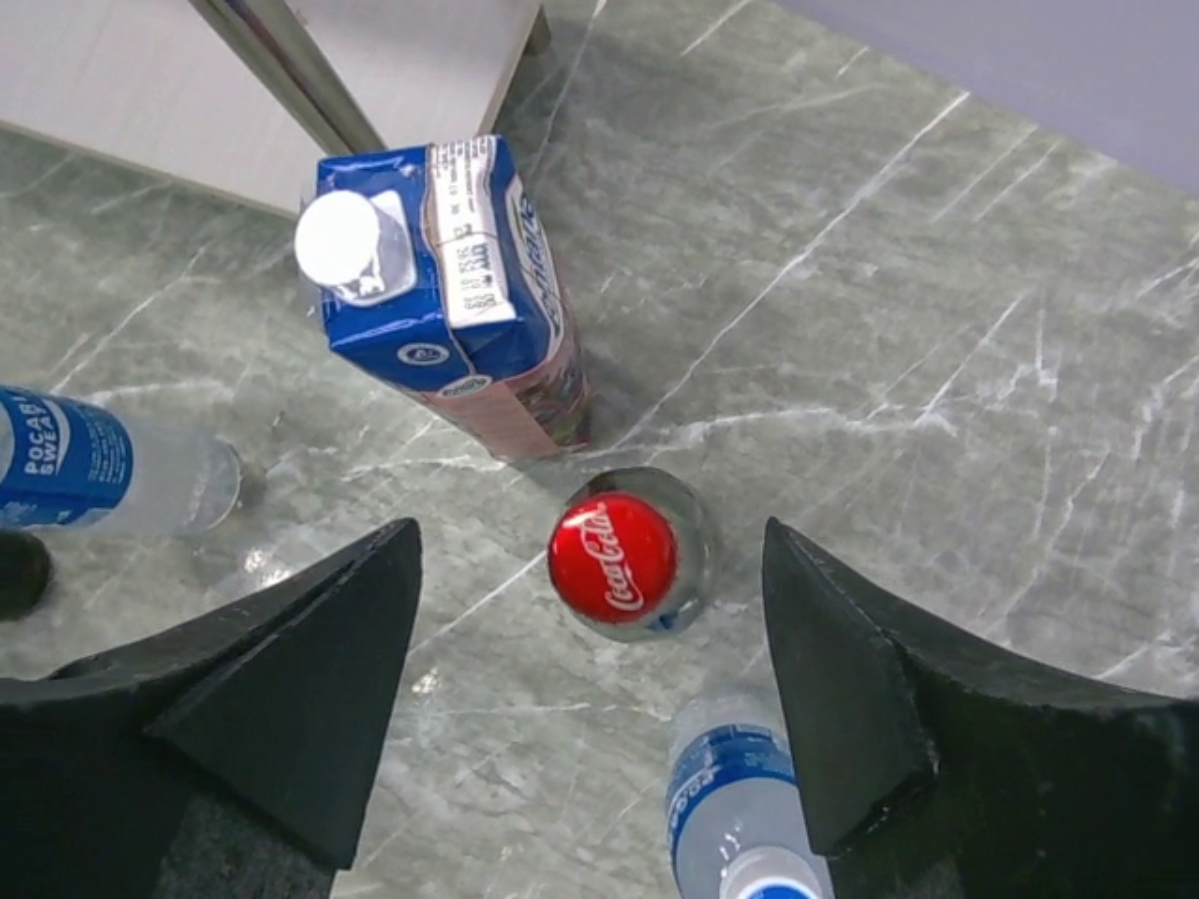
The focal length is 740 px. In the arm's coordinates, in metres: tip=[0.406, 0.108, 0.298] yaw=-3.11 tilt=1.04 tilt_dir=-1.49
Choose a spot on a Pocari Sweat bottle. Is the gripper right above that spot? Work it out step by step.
Pocari Sweat bottle: pixel (81, 467)
Spot straight below the gripper: (588, 537)
Gap right in the picture ~ -0.250 m
Gap up in the picture ~ 0.037 m
Picture right, in the arm's axes = (cos(yaw), sin(yaw)) = (cos(-3.11), sin(-3.11)) = (-1.000, -0.032)
Picture up, in the arm's axes = (-sin(yaw), cos(yaw)) = (0.032, -1.000)
Move = gap right * picture right + gap up * picture up = -0.250 * (-1.000, -0.032) + 0.037 * (0.032, -1.000) = (0.251, -0.029) m
Goal = tip + move = (0.406, 0.108) + (0.251, -0.029) = (0.657, 0.079) m
Distance to move = sqrt(0.251**2 + (-0.029)**2) = 0.253 m
Lined up (within 0.02 m)? 0.253 >= 0.02, so no
